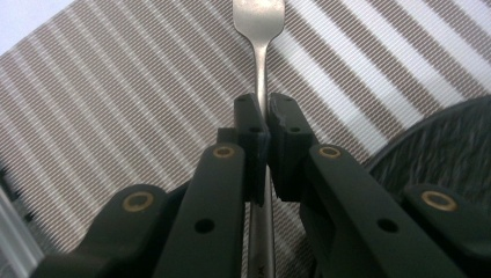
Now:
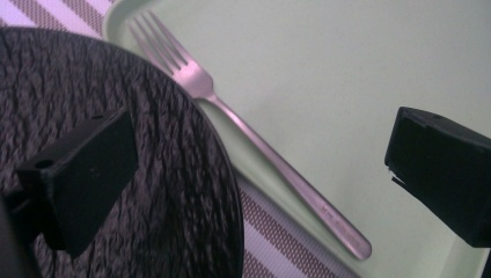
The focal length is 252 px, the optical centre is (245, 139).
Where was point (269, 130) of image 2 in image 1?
out of view
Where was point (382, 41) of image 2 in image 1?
out of view
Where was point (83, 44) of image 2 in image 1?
out of view
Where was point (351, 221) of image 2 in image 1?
out of view
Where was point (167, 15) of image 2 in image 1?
out of view
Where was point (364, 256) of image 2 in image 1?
out of view
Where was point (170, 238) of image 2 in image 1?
out of view
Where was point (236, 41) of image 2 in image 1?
out of view
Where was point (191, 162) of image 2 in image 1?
out of view
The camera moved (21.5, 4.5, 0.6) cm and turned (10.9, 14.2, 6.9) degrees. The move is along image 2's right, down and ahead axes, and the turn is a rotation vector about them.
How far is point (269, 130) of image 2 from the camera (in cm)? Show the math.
Match in image 1: out of view, so can't triangulate
Depth ≈ 15.8 cm
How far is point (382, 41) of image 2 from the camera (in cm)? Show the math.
Match in image 1: out of view, so can't triangulate
Depth ≈ 20.1 cm
